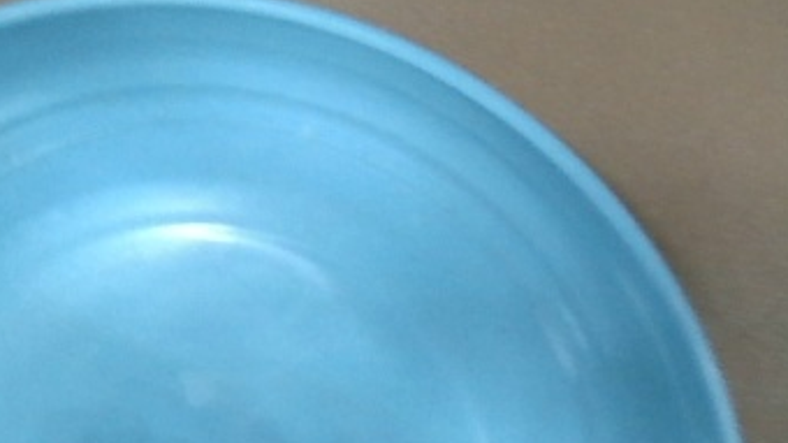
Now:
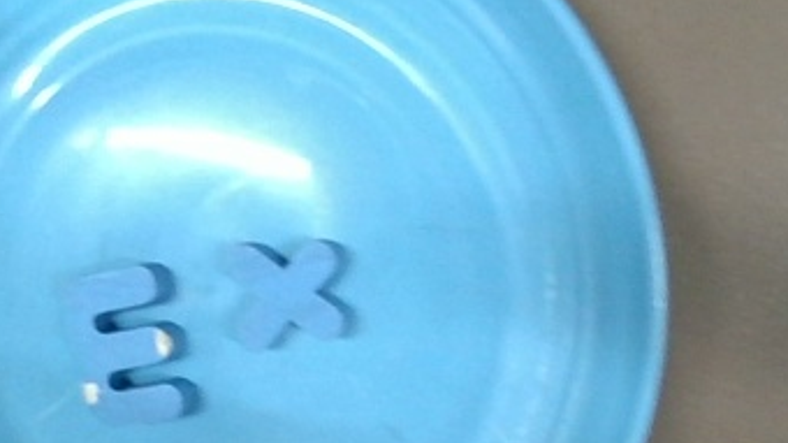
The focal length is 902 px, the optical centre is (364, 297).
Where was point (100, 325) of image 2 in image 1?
out of view
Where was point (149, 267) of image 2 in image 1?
out of view
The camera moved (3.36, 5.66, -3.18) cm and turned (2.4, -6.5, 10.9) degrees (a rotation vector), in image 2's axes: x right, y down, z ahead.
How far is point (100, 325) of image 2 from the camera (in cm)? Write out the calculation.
Same point in image 1: out of view, so can't triangulate
Depth by eye ≈ 21.0 cm
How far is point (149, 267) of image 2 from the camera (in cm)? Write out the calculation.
Same point in image 1: out of view, so can't triangulate
Depth by eye ≈ 20.5 cm
